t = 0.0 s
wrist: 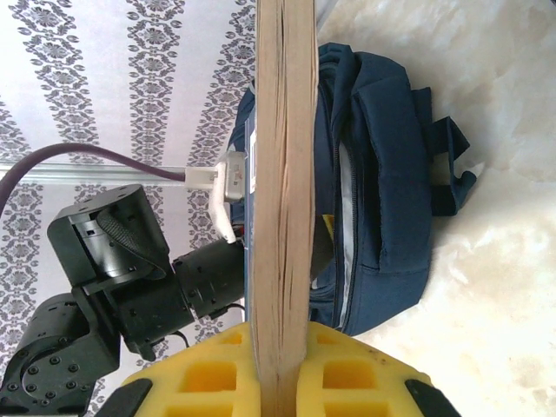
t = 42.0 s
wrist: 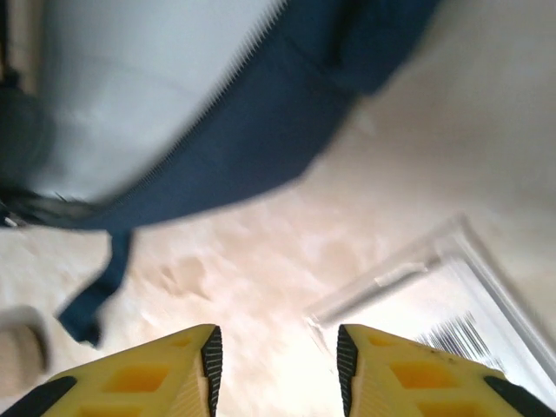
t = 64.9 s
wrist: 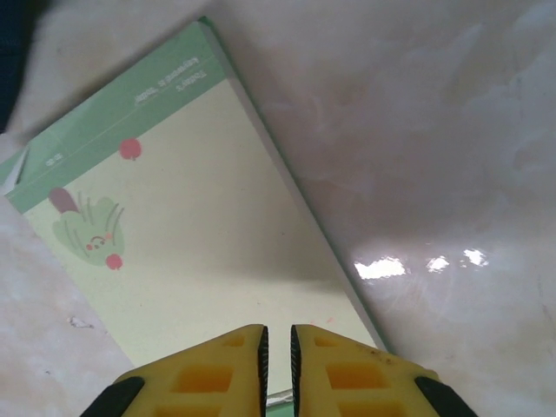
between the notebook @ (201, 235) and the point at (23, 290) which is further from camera the point at (23, 290)
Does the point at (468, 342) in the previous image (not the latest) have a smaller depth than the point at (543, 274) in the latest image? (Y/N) N
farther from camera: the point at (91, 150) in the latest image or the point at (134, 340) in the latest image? the point at (134, 340) in the latest image
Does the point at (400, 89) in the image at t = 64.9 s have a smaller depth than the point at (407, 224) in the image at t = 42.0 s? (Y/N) Y
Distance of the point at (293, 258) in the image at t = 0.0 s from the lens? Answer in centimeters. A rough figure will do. 7 centimetres
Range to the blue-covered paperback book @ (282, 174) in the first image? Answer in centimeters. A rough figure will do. 7 centimetres
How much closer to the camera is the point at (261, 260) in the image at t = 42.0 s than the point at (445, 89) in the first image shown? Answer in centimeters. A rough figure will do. 8 centimetres
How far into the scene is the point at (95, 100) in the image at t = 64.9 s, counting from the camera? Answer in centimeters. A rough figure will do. 10 centimetres
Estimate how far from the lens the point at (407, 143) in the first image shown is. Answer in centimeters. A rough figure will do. 26 centimetres
